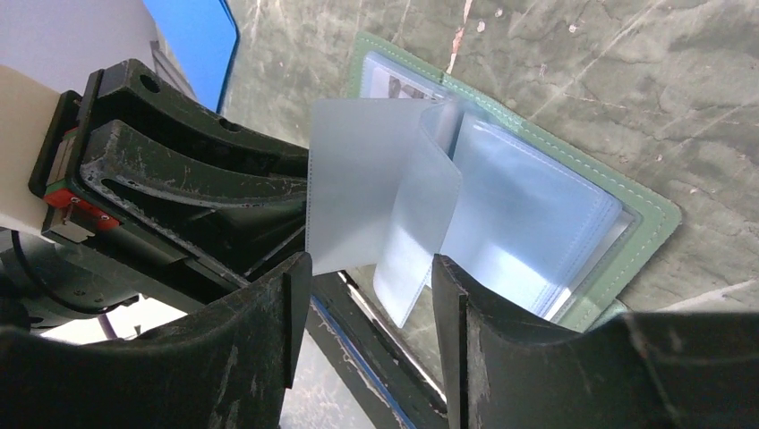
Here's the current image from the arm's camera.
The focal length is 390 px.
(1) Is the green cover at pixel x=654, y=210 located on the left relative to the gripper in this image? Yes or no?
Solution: No
